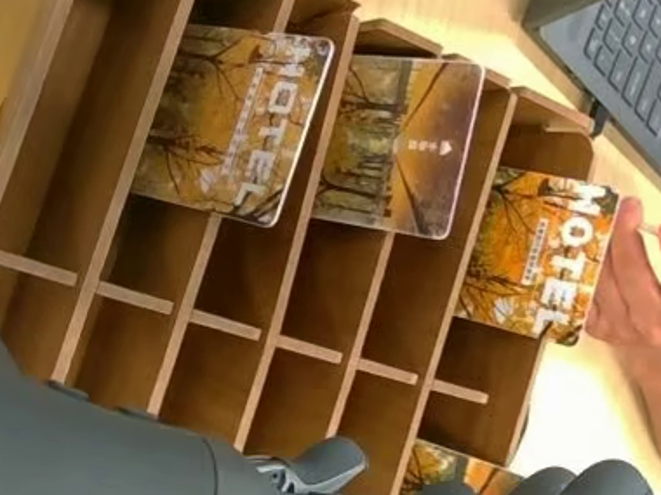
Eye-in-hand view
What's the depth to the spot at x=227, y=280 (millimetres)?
251 millimetres
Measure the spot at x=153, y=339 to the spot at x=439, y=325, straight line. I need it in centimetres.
8.8 centimetres
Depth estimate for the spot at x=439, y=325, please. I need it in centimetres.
24.2 centimetres
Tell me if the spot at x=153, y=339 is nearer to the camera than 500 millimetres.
yes
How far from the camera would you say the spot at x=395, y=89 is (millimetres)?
243 millimetres
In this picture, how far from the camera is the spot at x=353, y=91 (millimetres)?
250 millimetres
